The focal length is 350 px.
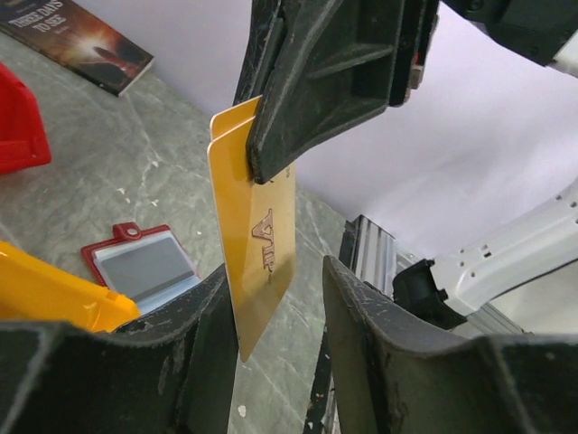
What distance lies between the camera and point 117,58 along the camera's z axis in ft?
1.894

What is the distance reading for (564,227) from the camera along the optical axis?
342 millimetres

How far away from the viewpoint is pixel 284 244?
143mm

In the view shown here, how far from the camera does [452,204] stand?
0.684m

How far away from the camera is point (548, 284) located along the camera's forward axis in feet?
2.693

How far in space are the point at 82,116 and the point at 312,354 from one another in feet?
1.434

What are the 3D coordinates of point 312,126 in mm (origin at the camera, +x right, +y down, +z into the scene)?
(9, -33, 126)

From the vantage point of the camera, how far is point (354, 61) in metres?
0.128

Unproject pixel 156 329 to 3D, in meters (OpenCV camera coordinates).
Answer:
(-0.027, 0.023, 0.073)

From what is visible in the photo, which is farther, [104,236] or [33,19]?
[33,19]

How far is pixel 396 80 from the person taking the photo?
151 mm

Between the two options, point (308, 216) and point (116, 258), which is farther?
point (308, 216)

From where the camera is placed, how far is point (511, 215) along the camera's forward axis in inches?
26.21

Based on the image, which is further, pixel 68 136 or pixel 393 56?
pixel 68 136

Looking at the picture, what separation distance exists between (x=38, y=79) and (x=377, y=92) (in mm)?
508

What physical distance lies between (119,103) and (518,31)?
51.5 centimetres

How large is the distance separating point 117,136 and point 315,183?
1.231 feet

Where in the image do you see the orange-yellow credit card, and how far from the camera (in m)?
[258,235], 0.120 m
